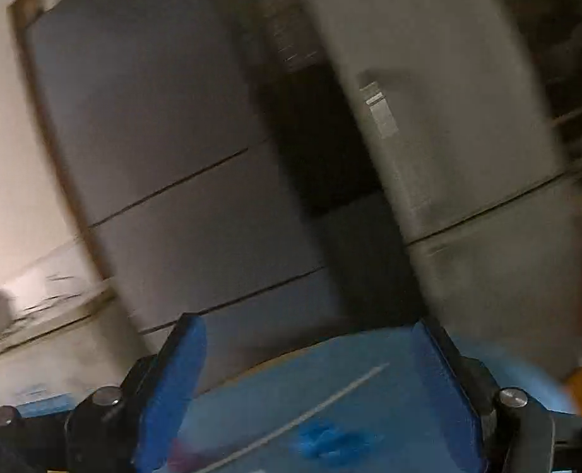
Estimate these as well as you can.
The spot at <304, 440> and the spot at <28, 241>: which is further from the camera?
[A] the spot at <304, 440> [B] the spot at <28, 241>
[B]

Depth estimate for the spot at <302, 461>, please.
[A] 33.5 cm [B] 99.3 cm [C] 19.4 cm [D] 57.7 cm
[D]

What's the camera depth reading for the spot at <31, 313>?
[A] 93.5 cm [B] 248.2 cm [C] 152.4 cm [D] 57.4 cm
[C]

If you stretched a string from the spot at <6, 376> straight to the spot at <101, 129>, how long would it be?
[A] 57.2 cm [B] 122.2 cm
[B]

